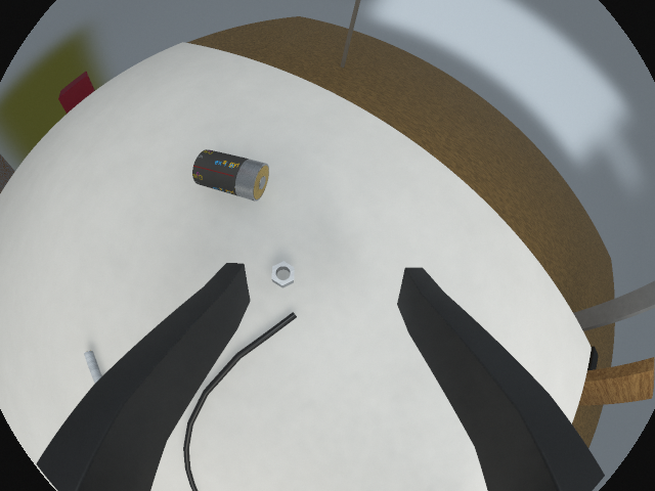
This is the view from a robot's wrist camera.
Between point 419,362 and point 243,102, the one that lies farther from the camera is point 243,102.
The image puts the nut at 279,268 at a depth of 16 cm.
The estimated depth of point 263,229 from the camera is 18 cm.
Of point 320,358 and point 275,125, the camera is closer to point 320,358.
